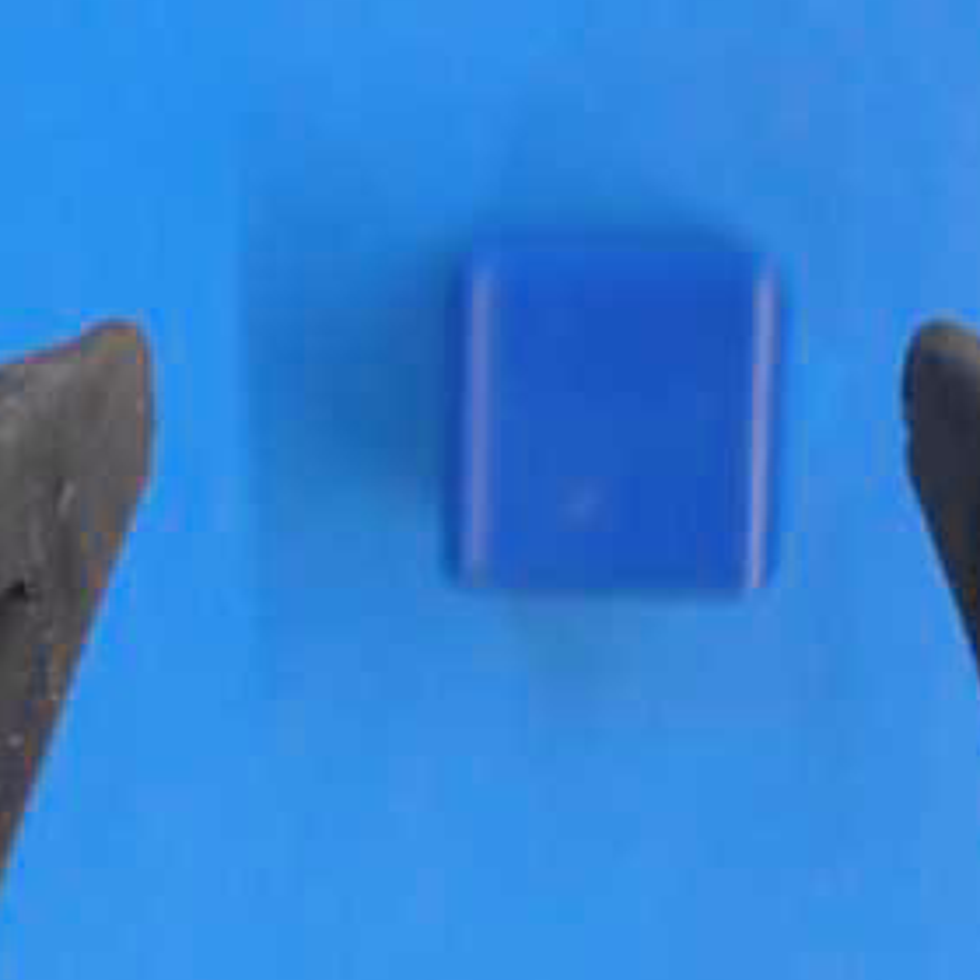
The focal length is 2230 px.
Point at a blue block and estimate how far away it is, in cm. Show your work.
Location: (617, 414)
Opposite edges: (444, 408), (777, 416)
Size in the image = √((777 − 444)² + (416 − 408)²) = 333 px
Real size ≈ 4.0 cm
Depth = focal length × real size ÷ size in the image = 2230 × 4.0 ÷ 333 = 26.8 cm
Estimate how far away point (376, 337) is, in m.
0.30
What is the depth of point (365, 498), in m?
0.30
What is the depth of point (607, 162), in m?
0.30
